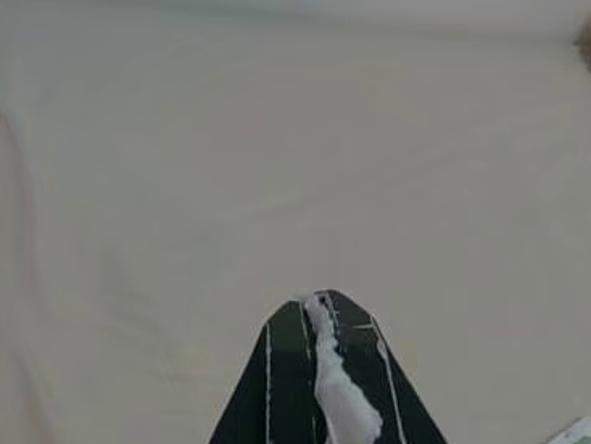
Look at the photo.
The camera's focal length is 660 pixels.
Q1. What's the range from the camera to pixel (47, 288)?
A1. It's 511 mm away.

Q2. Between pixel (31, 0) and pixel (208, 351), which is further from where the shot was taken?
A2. Pixel (31, 0) is further.

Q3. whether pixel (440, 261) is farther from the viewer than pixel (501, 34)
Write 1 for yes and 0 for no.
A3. 0

